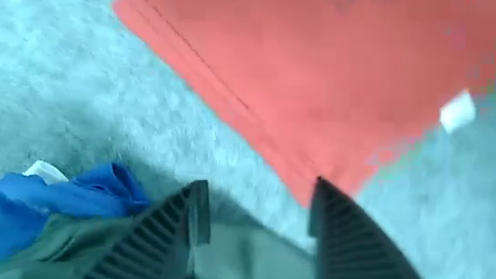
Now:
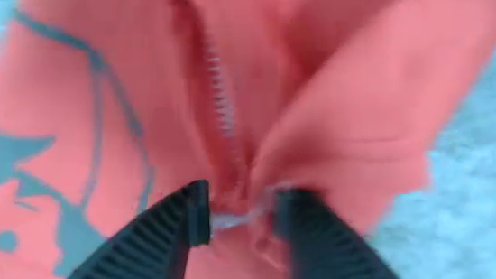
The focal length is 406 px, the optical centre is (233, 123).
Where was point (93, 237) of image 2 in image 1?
out of view
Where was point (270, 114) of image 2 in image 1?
out of view
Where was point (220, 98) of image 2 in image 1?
out of view
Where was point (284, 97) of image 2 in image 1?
out of view
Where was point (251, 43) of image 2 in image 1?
out of view
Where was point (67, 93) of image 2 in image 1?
out of view
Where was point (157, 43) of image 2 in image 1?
out of view
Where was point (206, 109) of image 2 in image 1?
out of view
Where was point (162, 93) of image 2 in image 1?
out of view
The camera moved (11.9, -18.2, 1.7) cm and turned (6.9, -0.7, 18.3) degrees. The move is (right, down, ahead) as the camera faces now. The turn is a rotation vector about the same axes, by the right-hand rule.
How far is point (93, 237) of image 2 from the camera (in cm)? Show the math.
In image 1: out of view, so can't triangulate
Depth ≈ 14.6 cm
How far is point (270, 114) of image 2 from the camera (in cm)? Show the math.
In image 1: out of view, so can't triangulate
Depth ≈ 13.0 cm
